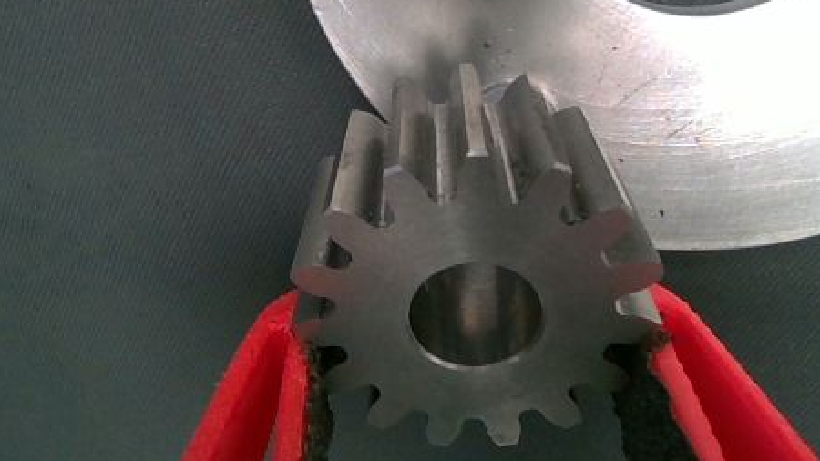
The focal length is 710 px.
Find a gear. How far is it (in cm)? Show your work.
Position in the image: (478, 259)
Opposite edges: (317, 343), (619, 182)
Size in the image = sqrt((619 - 317)**2 + (343 - 182)**2) = 342 px
Actual size ~ 3.9 cm
Depth = focal length * actual size / size in the image = 710 * 3.9 / 342 = 8.1 cm
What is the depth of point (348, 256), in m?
0.08
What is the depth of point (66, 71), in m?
0.14
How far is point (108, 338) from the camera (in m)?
0.16
